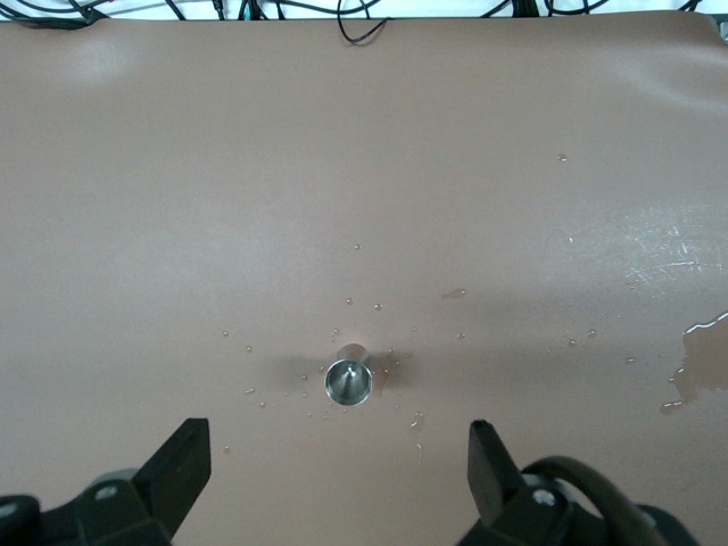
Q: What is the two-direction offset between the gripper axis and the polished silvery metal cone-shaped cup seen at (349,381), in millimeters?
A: 8 to the left, 68 down
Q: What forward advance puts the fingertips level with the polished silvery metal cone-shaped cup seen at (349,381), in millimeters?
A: 280
